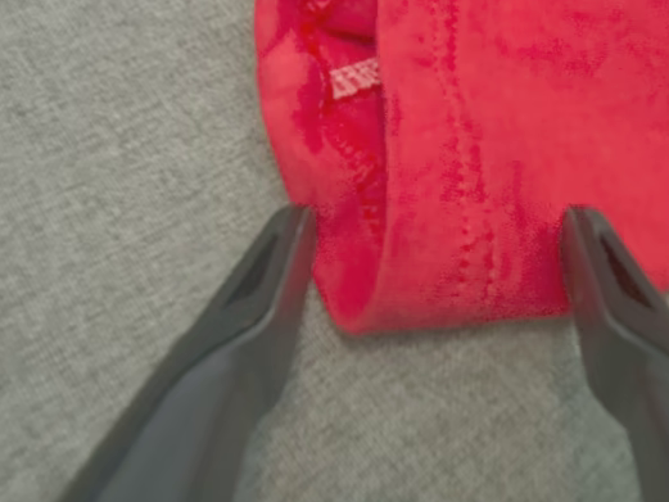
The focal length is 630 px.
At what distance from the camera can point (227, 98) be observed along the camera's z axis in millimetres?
113

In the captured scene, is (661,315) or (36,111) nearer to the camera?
(661,315)

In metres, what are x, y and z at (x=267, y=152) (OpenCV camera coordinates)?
(-0.011, -0.017, 0.109)

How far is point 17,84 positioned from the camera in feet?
0.366

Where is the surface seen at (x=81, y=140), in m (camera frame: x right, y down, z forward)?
(-0.041, -0.018, 0.108)

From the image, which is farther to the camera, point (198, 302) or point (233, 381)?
point (198, 302)

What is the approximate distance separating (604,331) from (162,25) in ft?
0.309

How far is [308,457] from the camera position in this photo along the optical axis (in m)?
0.091

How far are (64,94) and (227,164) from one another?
31mm

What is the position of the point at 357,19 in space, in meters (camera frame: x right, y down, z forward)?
(0.004, -0.041, 0.109)

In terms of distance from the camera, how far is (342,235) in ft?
0.330

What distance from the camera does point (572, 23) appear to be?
0.117 metres

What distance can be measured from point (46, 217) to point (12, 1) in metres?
0.047

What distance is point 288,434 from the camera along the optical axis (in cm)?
9.2

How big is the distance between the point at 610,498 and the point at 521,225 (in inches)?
1.71

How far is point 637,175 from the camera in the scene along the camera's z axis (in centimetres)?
10.8

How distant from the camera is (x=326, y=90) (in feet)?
0.349

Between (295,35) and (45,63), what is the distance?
0.044m

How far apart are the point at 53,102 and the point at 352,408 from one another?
2.81 inches

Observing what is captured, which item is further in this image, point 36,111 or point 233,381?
point 36,111

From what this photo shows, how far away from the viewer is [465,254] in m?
0.092
